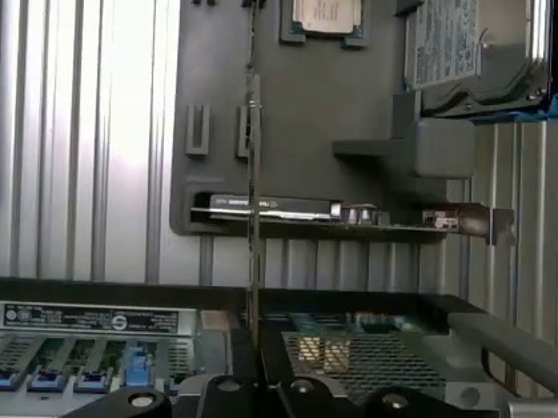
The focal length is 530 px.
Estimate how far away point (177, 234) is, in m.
0.386
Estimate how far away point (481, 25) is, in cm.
29.3
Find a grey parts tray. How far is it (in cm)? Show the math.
Position in the image: (328, 56)
Endpoints: (177, 85), (398, 90)
Span in the image = √((398 − 177)² + (90 − 85)²) = 221 px
True span ≈ 16.6 cm
Depth = focal length × true span / span in the image = 530 × 16.6 / 221 = 39.8 cm
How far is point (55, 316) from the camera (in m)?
0.360
